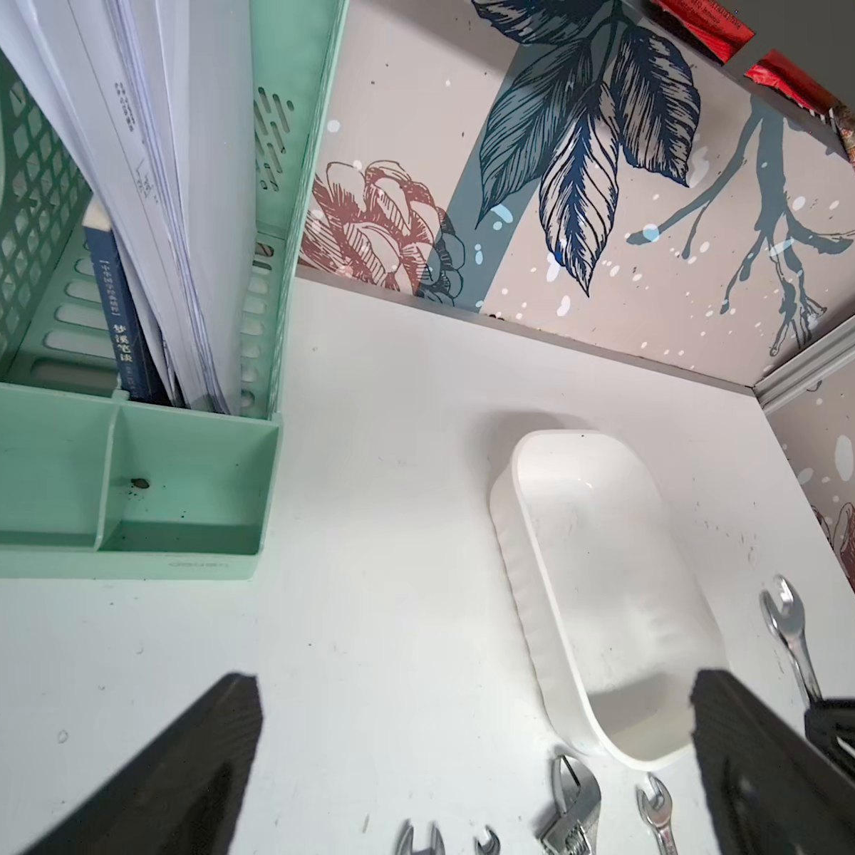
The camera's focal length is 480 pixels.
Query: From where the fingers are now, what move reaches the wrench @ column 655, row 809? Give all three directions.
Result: 0.138 m right / 0.334 m down / 0.141 m forward
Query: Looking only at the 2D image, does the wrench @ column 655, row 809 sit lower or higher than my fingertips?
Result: lower
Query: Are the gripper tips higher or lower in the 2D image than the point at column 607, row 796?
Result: higher
